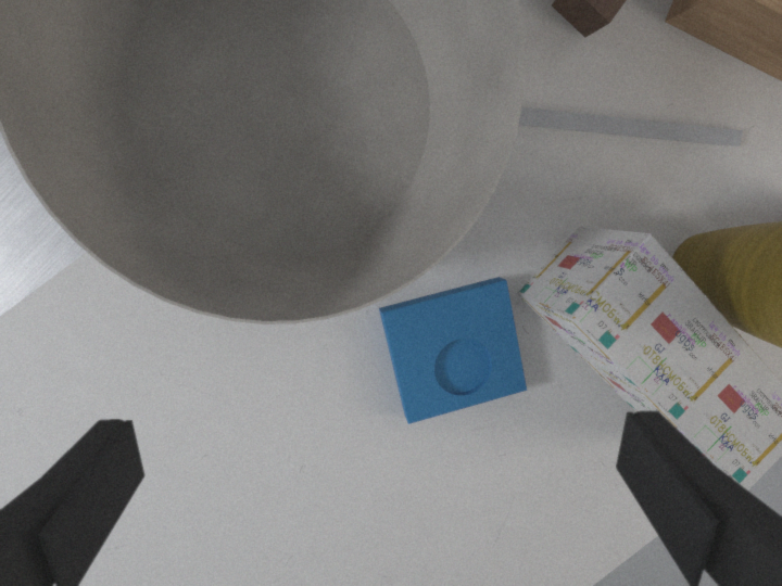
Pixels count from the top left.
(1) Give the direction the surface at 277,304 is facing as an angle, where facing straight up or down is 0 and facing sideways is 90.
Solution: around 83 deg
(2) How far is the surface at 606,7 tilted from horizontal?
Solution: around 0 deg
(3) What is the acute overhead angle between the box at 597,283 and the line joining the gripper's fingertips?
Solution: around 44 deg
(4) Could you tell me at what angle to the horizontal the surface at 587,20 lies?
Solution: around 90 deg
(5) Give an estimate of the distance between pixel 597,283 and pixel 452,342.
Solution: around 79 mm
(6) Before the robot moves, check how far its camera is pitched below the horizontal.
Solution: around 77 deg
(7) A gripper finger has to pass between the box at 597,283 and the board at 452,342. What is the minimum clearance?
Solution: around 8 mm
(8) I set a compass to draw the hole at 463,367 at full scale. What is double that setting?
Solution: around 31 mm
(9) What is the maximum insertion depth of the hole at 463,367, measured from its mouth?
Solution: around 4 mm
